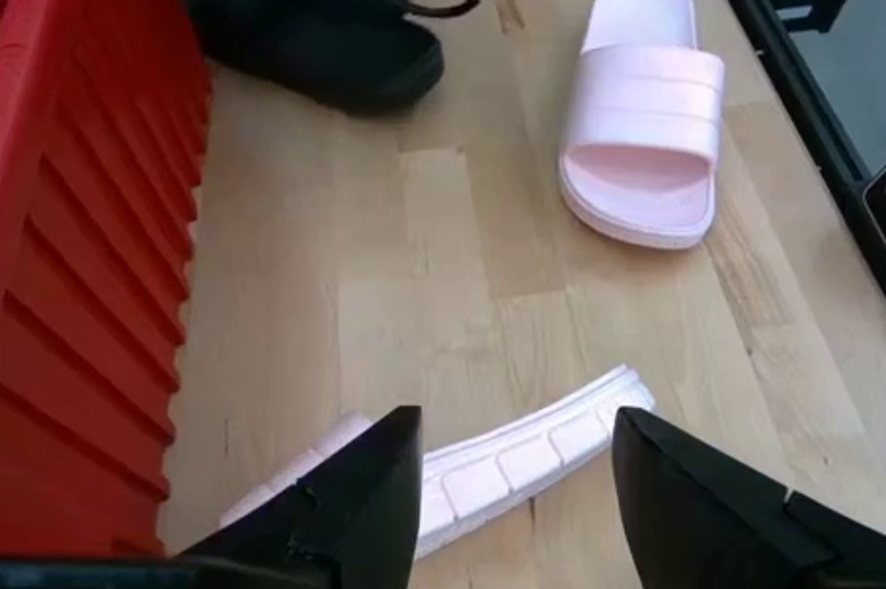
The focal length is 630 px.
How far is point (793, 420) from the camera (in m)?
0.348
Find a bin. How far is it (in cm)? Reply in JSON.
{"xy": [12, 84], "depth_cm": 20.9}
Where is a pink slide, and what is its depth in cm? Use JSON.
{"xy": [641, 145], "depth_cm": 38.5}
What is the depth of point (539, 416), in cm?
27.2
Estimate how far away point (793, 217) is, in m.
0.413
